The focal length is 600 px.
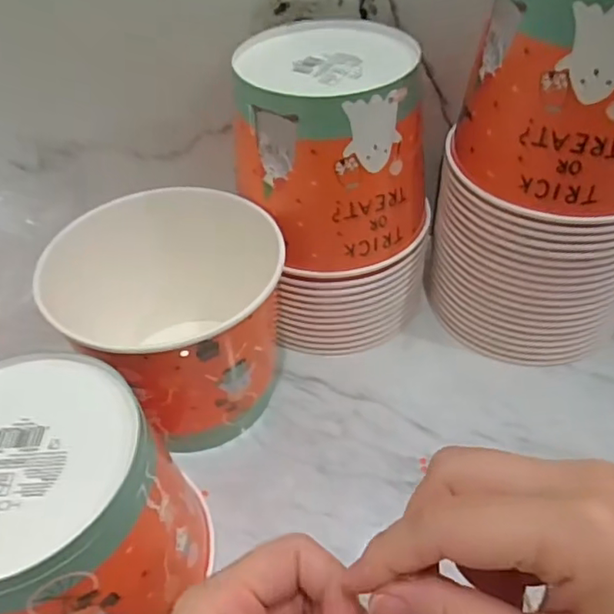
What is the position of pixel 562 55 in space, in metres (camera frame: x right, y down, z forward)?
(0.146, -0.144, 0.341)

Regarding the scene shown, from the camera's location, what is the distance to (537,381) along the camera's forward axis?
1.601 ft

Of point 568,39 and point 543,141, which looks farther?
point 543,141

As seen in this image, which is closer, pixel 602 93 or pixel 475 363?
pixel 602 93

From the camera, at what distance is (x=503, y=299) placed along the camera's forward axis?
18.41 inches

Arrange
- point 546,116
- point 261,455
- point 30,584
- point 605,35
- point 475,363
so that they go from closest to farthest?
point 30,584 → point 605,35 → point 546,116 → point 261,455 → point 475,363

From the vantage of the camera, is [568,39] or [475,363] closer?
[568,39]

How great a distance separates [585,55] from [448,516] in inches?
10.92

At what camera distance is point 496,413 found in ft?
1.534

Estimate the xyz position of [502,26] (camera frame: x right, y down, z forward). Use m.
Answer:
(0.120, -0.172, 0.367)

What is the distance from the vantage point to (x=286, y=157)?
401 millimetres

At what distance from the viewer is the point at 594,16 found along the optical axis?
0.323 m

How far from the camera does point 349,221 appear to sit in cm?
42.5

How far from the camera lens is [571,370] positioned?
493mm

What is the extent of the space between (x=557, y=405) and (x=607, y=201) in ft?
0.547

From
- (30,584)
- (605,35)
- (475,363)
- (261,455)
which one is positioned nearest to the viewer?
(30,584)

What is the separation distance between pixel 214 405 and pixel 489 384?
0.227m

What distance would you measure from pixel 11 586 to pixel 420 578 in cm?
17.5

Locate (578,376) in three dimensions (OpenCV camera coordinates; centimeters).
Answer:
(22.1, 5.7, 48.8)

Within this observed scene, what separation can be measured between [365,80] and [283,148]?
7.4 centimetres

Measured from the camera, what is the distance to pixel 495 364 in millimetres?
505

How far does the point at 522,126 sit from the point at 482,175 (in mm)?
45

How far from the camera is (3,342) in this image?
477mm
